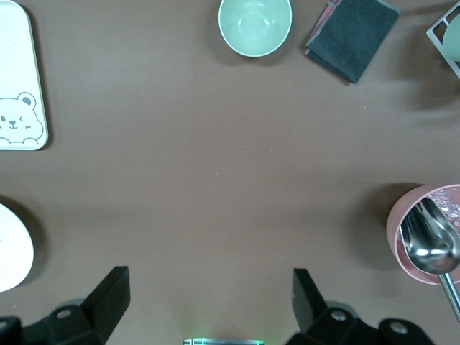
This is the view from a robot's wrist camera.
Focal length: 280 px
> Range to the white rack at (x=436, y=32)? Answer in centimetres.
49.8 centimetres.
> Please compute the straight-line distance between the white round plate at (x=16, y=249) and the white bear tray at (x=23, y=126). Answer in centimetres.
27.1 centimetres.
